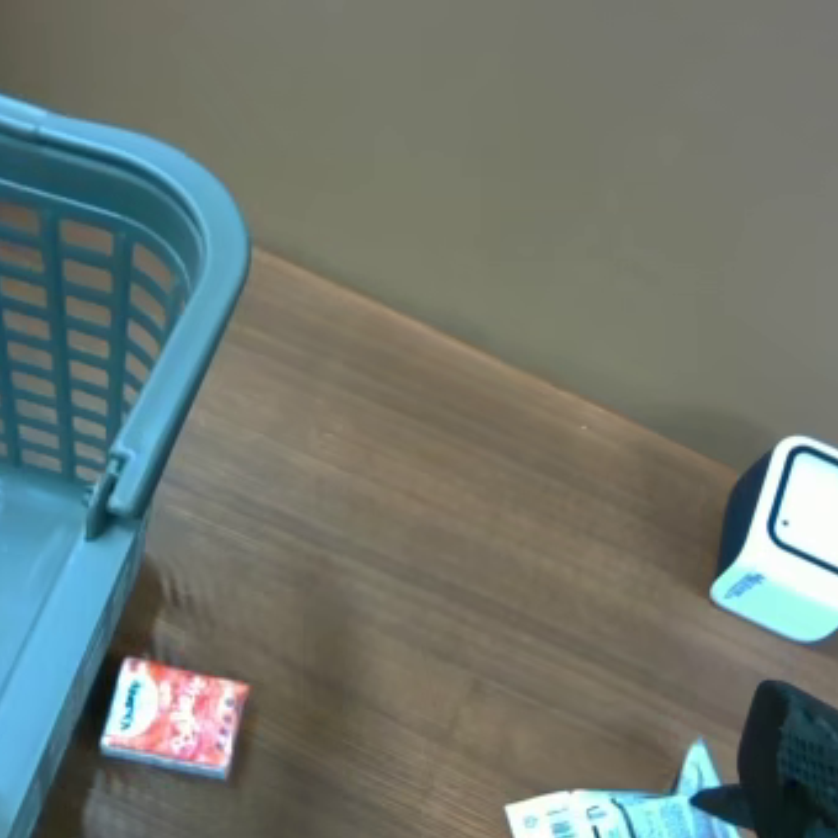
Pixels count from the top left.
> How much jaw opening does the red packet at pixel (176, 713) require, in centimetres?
7.0 centimetres
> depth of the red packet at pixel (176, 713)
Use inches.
17.6 inches
